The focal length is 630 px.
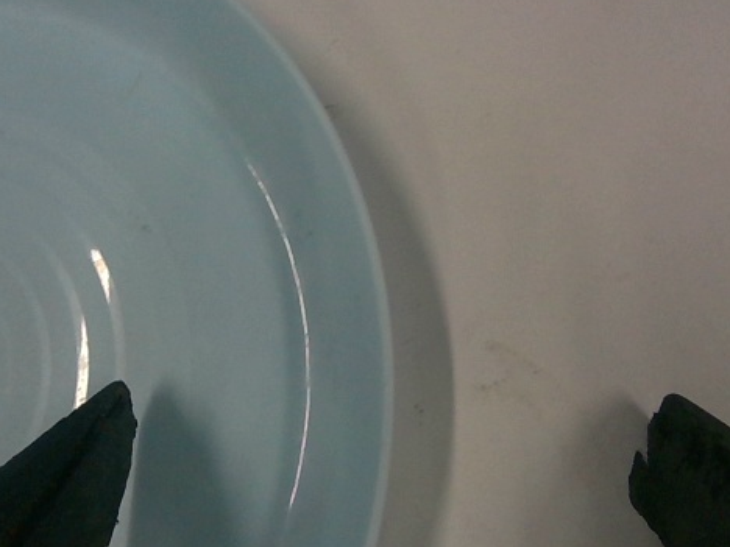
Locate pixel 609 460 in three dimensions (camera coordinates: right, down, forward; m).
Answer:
(0.040, 0.031, 0.105)

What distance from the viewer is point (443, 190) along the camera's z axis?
4.48 inches

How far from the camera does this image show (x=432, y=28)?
0.402 feet

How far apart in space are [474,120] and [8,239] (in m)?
0.09

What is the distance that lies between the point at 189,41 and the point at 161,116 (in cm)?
1.5

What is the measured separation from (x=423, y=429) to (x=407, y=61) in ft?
0.23

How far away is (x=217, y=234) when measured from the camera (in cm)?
11.1

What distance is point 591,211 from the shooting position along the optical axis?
0.11m

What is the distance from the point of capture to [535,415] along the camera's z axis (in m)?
0.11

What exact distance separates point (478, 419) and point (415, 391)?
0.01 meters

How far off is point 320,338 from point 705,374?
0.07 metres

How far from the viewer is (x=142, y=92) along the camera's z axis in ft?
0.39

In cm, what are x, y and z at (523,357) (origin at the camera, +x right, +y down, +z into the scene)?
(2.7, 1.4, 10.9)

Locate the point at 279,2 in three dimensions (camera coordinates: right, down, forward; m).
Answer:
(-0.017, -0.053, 0.120)

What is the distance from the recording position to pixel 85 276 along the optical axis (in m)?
0.11

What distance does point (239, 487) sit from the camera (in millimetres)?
102

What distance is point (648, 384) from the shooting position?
0.11 metres

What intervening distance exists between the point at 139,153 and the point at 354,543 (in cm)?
7.8
